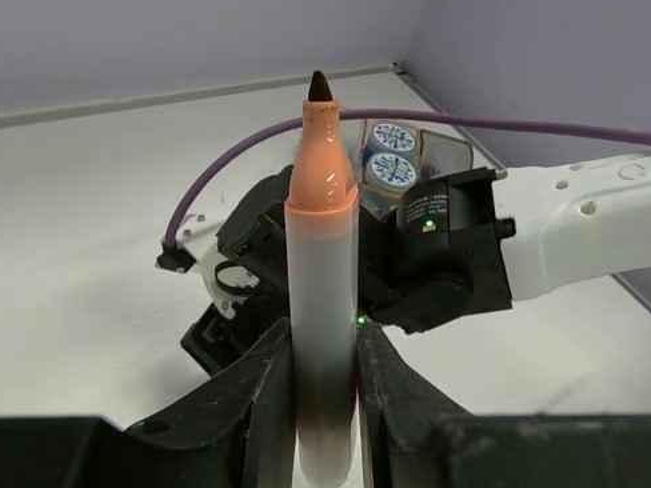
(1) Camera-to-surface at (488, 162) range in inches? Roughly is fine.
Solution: ~33 in.
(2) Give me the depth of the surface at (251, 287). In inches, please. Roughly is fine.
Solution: ~14 in.
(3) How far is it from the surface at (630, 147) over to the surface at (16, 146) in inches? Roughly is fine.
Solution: ~31 in.
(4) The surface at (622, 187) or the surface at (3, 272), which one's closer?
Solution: The surface at (622, 187).
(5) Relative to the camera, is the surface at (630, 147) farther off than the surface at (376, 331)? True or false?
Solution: True.
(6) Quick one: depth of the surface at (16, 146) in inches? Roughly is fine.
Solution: ~24 in.
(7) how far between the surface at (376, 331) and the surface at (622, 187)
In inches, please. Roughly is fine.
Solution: ~8 in.
